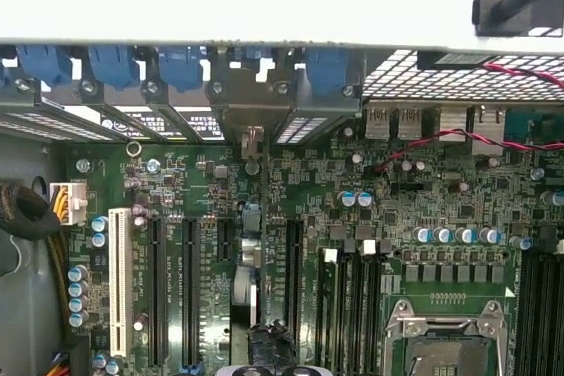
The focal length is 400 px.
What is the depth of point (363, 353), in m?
0.240
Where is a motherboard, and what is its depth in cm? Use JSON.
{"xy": [384, 263], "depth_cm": 23.5}
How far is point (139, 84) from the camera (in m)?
0.120
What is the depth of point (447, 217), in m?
0.235
